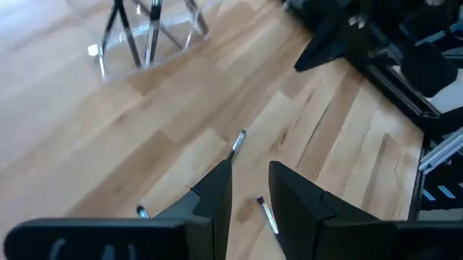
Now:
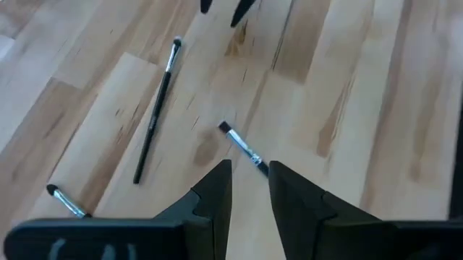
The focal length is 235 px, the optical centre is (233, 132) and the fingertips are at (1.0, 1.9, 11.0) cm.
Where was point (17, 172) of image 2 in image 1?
[118, 189]
